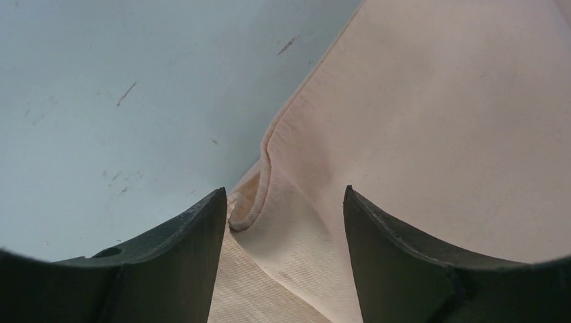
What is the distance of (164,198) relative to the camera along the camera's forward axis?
247mm

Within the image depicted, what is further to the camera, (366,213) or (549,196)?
(549,196)

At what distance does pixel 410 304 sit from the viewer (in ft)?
0.23

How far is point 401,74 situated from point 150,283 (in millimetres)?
236

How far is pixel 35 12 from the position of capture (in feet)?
0.78

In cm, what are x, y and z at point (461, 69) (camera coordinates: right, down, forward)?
(14.8, -7.7, 24.2)

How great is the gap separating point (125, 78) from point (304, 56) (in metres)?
0.15

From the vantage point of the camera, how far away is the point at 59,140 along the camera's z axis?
0.795 ft

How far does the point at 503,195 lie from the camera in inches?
9.81

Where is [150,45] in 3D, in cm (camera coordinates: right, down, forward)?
(-11.2, -9.6, 24.1)

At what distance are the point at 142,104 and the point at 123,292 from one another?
0.721 ft

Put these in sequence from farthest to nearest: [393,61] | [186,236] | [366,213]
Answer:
[393,61]
[366,213]
[186,236]

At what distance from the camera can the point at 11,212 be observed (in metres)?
0.24

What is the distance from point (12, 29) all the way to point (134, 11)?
9.8 cm

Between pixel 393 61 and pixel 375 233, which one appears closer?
pixel 375 233

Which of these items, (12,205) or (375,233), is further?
(12,205)

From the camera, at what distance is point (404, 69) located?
23.9cm

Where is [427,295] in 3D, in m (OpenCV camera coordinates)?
(0.030, 0.028, 0.061)

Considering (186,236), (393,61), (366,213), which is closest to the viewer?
(186,236)

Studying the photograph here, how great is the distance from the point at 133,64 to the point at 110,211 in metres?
0.12

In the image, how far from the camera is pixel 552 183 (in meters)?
0.25

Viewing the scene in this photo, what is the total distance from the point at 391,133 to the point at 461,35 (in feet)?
0.33

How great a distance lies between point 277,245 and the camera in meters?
0.18
